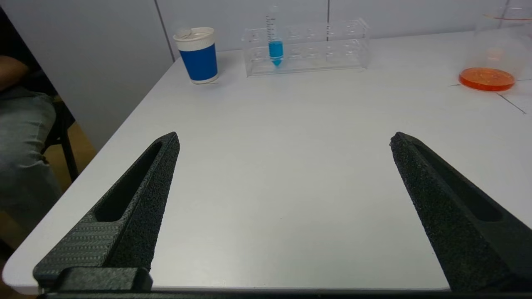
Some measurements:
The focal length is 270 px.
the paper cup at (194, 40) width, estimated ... 0.06 meters
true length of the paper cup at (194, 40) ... 0.12 meters
